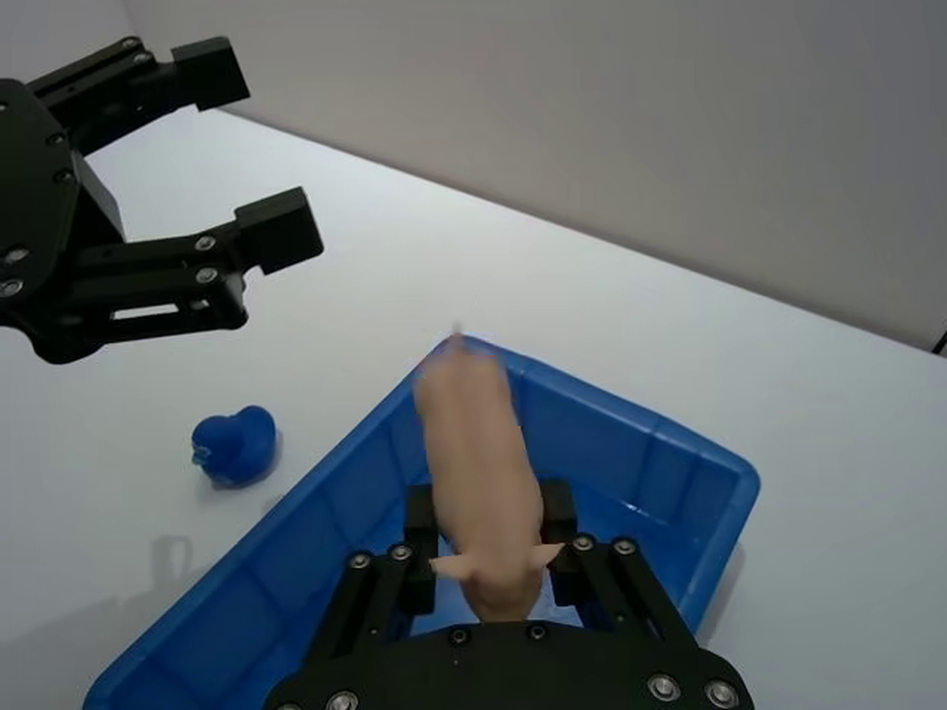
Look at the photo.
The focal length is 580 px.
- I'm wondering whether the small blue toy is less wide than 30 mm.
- no
